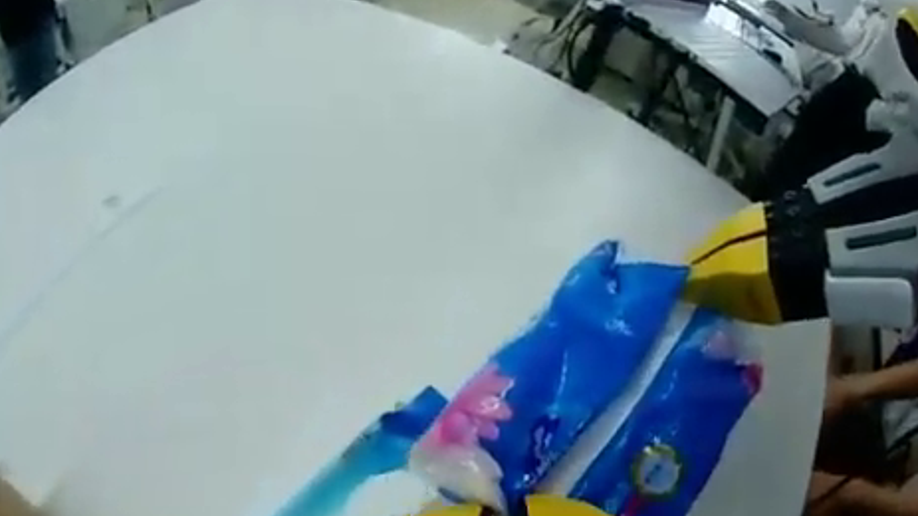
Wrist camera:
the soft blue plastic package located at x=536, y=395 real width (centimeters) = 3.4
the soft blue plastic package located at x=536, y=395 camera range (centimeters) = 11.9
